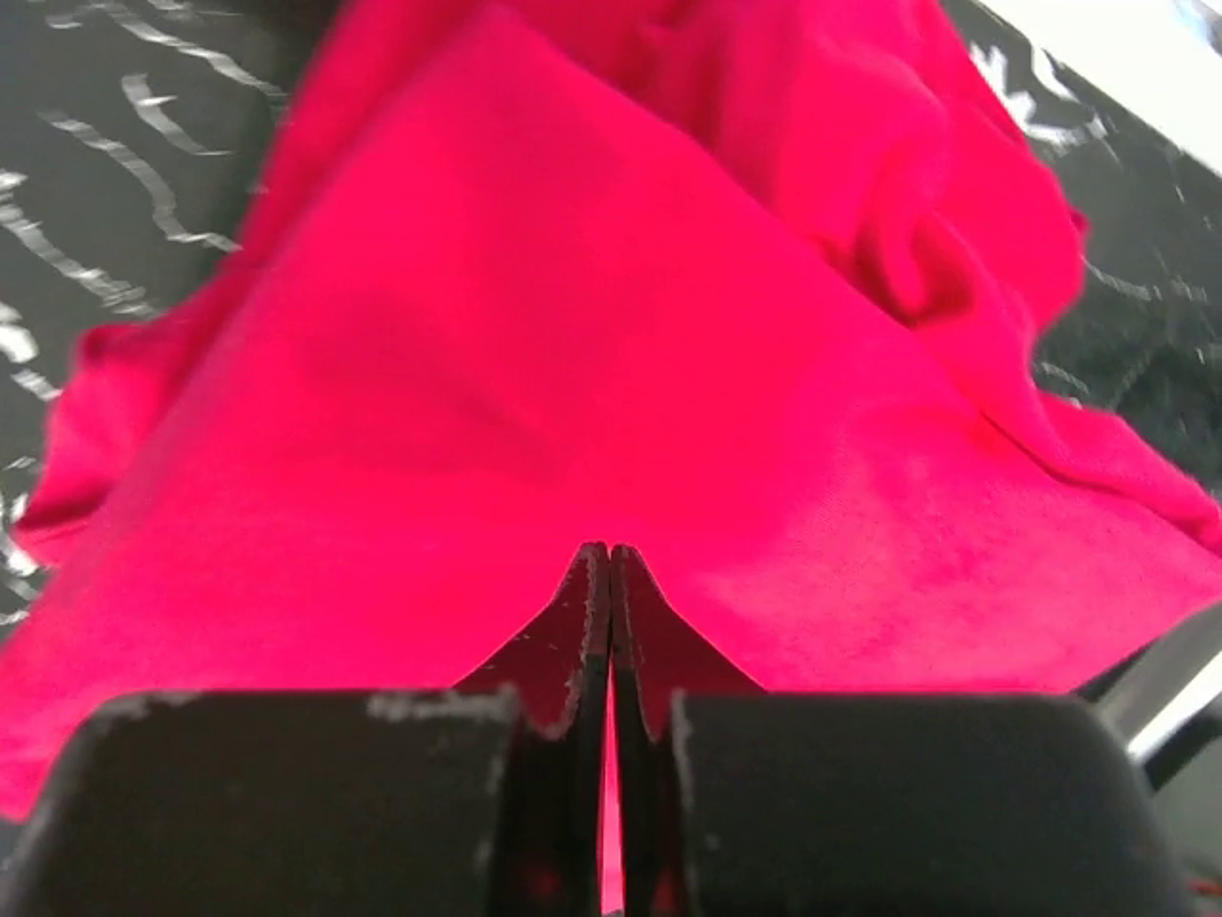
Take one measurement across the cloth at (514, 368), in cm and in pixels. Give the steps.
Physical size ≈ 25.6 cm
Opposite edges: (50, 424), (1070, 302)
Apparent size = √((1070 − 50)² + (424 − 302)²) = 1027 px
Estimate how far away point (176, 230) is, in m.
0.21
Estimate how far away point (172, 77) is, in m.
0.19
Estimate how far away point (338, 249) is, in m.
0.14
